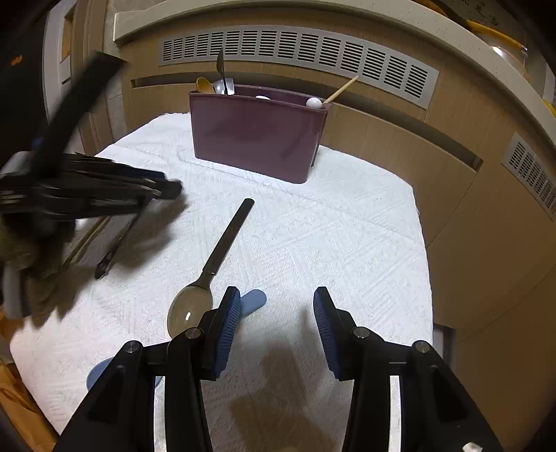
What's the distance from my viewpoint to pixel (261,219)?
8.8 inches
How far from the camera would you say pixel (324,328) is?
3.8 inches
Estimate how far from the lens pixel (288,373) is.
5.0 inches
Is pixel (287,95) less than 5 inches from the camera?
No
